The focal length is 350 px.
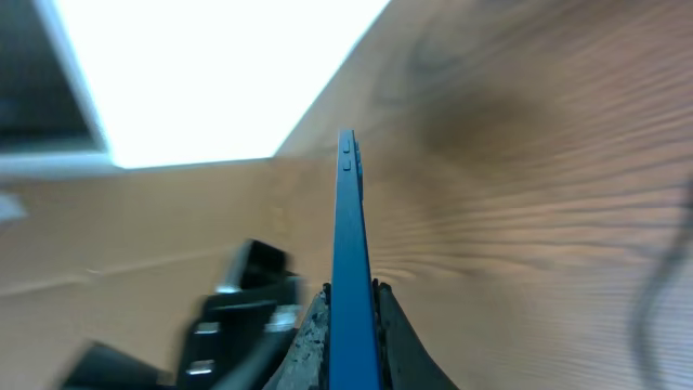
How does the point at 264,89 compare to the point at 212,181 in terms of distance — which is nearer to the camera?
the point at 264,89

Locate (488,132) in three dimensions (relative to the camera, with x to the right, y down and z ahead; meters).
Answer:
(0.140, -0.058, 0.337)

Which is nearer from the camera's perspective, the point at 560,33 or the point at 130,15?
the point at 560,33

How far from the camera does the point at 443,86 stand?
1.252 feet

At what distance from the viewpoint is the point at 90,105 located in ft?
1.819

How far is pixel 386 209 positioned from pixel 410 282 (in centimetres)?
10.5

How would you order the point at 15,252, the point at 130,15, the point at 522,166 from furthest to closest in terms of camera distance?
the point at 15,252
the point at 130,15
the point at 522,166

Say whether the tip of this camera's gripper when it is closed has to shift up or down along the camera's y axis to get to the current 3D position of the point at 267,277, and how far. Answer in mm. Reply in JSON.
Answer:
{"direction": "down", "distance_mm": 28}

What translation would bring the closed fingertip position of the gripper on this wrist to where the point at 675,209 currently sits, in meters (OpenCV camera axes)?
(0.213, -0.024, 0.129)

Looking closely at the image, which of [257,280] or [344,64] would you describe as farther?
[344,64]

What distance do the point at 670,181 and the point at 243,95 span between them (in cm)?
56.4

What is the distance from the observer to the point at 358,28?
0.487 metres

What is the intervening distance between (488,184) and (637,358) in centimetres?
17.2

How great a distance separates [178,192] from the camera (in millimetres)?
845

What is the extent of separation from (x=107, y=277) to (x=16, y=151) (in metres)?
0.312

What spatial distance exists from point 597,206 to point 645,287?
0.204 feet

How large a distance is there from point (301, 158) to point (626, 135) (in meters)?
0.585

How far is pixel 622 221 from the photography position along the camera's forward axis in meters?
0.249

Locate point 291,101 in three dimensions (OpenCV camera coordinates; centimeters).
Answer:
(-9.6, -17.1, 65.5)

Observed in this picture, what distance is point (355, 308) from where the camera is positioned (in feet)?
0.248

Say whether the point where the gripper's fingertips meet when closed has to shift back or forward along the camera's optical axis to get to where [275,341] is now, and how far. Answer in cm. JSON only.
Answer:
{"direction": "forward", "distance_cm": 6.7}

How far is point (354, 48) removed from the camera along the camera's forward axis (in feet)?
1.711

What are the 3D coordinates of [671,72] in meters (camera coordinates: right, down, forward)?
(0.205, -0.076, 0.218)

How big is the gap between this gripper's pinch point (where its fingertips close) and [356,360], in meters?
0.030

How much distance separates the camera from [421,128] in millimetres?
418

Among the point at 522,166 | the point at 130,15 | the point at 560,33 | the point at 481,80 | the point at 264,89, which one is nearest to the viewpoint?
the point at 560,33

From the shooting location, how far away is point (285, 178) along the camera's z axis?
33.33 inches
